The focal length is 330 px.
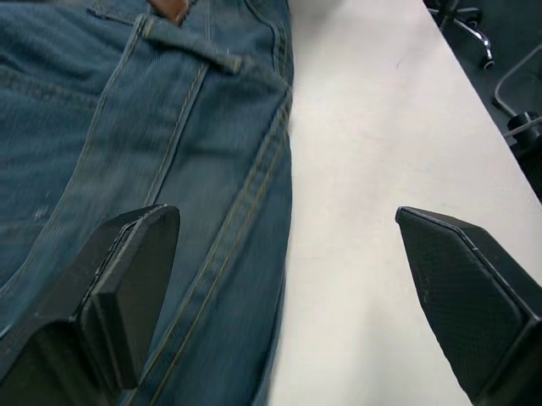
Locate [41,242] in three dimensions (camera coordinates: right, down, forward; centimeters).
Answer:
(-11.0, 2.0, 15.9)

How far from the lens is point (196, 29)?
0.795 feet

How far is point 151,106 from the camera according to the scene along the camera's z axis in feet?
0.620

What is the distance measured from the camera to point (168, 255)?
91 mm

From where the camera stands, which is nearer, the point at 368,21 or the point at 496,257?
the point at 496,257

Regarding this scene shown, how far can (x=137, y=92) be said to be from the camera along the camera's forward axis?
18.9cm

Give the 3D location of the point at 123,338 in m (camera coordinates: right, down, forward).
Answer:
(-0.027, 0.026, 0.062)

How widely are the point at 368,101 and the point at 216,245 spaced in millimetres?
187

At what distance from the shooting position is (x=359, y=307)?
0.178 meters

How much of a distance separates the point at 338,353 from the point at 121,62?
0.202 m

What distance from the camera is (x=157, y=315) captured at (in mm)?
79

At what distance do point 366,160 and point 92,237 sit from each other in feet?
0.673

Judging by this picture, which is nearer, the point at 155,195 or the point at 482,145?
the point at 155,195

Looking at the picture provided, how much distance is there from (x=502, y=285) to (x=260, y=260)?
0.123m

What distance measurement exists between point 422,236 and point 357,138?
17.6 cm

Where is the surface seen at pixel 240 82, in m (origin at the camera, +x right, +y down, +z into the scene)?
(-0.019, -0.077, 0.218)

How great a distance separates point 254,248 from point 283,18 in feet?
0.707

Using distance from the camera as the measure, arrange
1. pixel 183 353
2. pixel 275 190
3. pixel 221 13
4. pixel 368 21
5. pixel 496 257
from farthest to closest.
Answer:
pixel 368 21
pixel 221 13
pixel 275 190
pixel 183 353
pixel 496 257

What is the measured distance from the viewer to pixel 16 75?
0.185 metres

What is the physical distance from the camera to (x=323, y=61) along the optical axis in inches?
11.79

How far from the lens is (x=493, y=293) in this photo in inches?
2.44

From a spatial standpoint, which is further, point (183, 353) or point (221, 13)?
point (221, 13)

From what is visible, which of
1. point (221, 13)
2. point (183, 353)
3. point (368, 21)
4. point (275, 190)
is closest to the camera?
point (183, 353)
